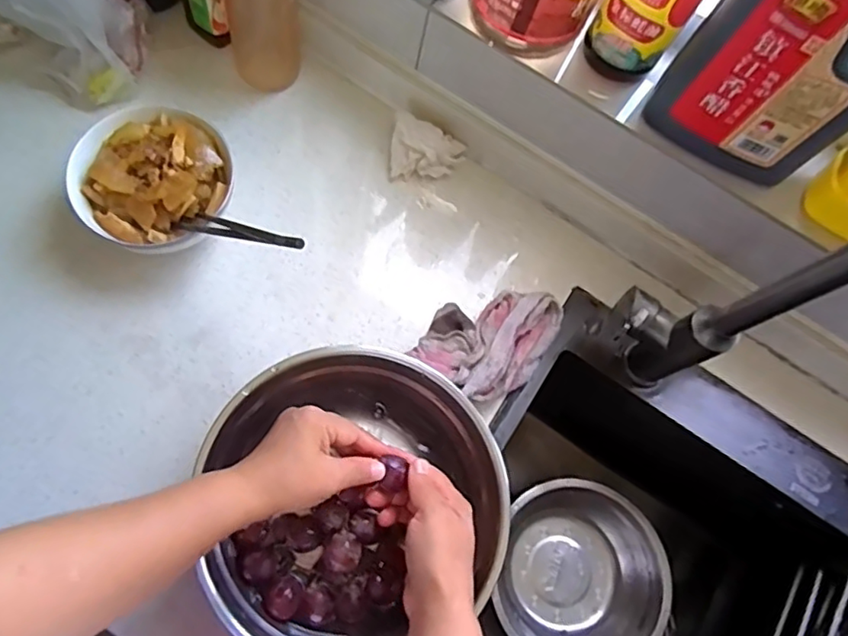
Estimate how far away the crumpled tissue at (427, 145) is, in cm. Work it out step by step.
Edge pixels: (389, 147), (465, 147)
True span ≈ 8.3 cm
Span in pixels = 465 − 389 = 76 px
Focal length ≈ 590 px
Depth = focal length × true span ÷ span in pixels = 590 × 8.3 ÷ 76 = 64.4 cm
